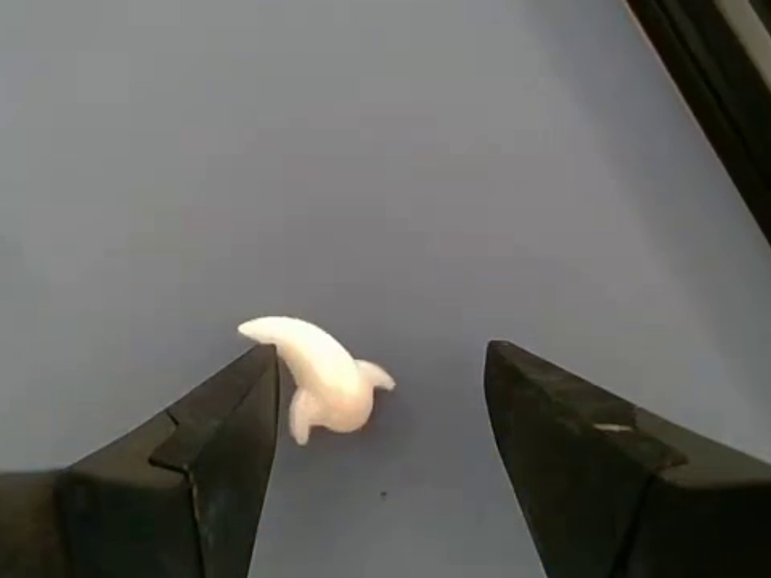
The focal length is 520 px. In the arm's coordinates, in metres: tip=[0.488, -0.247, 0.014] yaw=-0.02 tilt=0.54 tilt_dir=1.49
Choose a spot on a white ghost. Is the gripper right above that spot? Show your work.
White ghost: pixel (339, 379)
Spot straight below the gripper: (377, 376)
Gap right in the image ≈ -0.009 m
Gap up in the image ≈ -0.001 m
Image right, in the arm's axes = (cos(yaw), sin(yaw)) = (cos(-0.02), sin(-0.02)) = (1.000, -0.020)
Image up, in the arm's axes = (-sin(yaw), cos(yaw)) = (0.020, 1.000)
Move = gap right * image right + gap up * image up = -0.009 * (1.000, -0.020) + (-0.001) * (0.020, 1.000) = (-0.009, -0.001) m
Target = tip + move = (0.488, -0.247) + (-0.009, -0.001) = (0.479, -0.248) m
Distance to move = sqrt((-0.009)^2 + (-0.001)^2) = 0.009 m
Lined up (within 0.02 m)? 0.009 < 0.02, so yes
